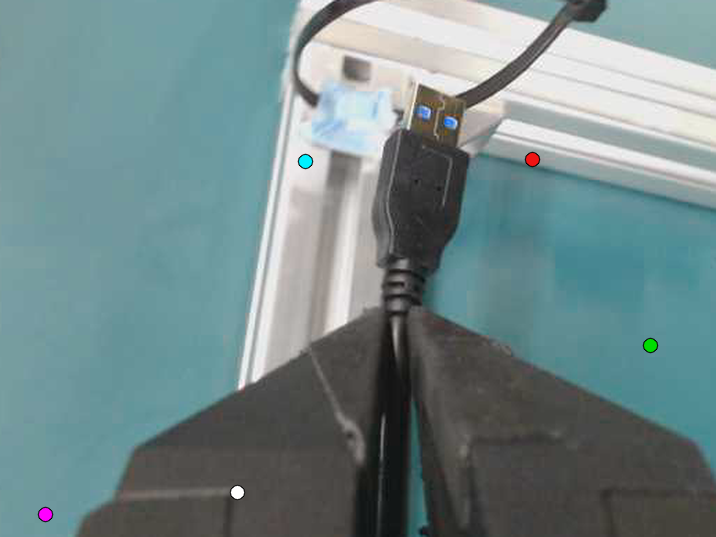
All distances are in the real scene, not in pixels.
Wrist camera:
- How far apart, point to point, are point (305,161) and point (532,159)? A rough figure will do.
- Approx. 80 mm.
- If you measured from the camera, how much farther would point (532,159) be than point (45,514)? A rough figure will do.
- Approx. 68 mm.
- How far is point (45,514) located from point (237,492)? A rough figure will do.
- Approx. 139 mm.
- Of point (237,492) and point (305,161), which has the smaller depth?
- Point (237,492).
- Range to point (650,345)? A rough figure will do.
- Approx. 255 mm.
